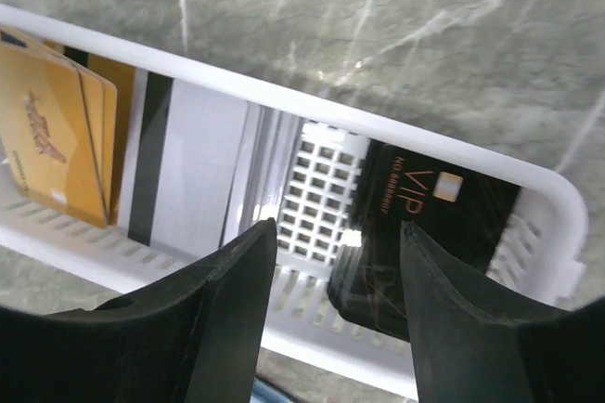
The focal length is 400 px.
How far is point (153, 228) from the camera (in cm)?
19.4
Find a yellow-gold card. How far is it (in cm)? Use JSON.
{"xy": [32, 91], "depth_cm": 16.9}
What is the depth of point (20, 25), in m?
0.158
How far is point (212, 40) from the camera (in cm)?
18.8
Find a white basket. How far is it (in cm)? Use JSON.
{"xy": [535, 267], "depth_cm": 15.8}
